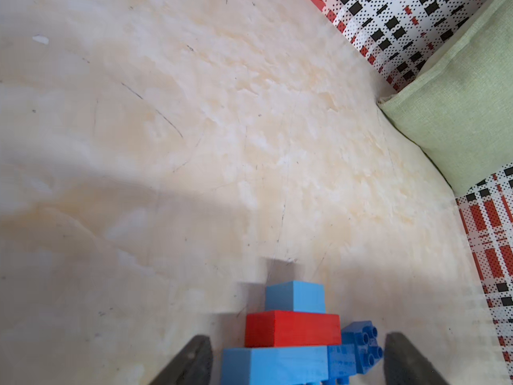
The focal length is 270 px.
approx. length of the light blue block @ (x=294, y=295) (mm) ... 44
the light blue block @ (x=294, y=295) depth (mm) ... 182
